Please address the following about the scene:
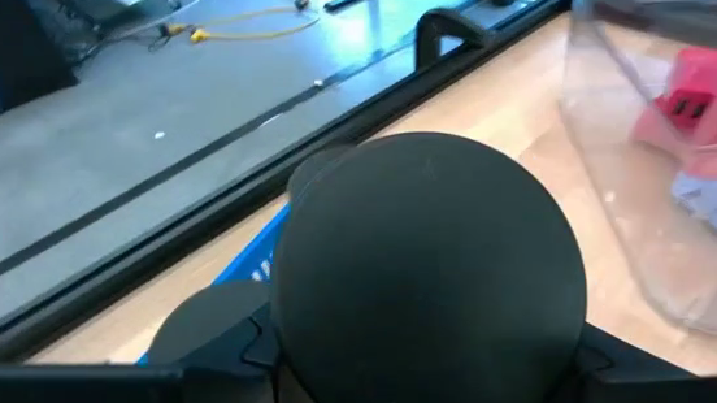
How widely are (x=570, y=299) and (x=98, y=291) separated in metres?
0.262

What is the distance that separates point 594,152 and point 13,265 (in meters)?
1.747

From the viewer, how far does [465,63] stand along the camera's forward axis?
389 mm

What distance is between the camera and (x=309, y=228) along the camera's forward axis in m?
0.066

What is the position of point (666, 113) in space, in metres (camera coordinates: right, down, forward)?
(0.202, -0.057, 0.273)

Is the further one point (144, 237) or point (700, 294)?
point (144, 237)

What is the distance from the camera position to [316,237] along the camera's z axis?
0.215ft

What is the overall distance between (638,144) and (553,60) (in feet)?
0.459

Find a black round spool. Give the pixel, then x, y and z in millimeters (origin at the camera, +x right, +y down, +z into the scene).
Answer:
(427,278), at (10, 12, 63)

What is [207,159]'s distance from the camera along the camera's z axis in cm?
170.9

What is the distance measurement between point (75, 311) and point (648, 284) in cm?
32.6

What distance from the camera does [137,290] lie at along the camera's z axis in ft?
0.849

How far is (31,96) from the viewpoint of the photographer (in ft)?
7.109

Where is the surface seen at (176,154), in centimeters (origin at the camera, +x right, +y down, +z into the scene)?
(-75.8, -19.7, 174.8)

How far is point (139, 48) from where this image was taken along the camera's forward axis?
2.489 meters

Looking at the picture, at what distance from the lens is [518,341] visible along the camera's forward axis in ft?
0.202

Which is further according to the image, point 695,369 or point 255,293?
point 695,369

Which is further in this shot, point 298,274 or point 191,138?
point 191,138
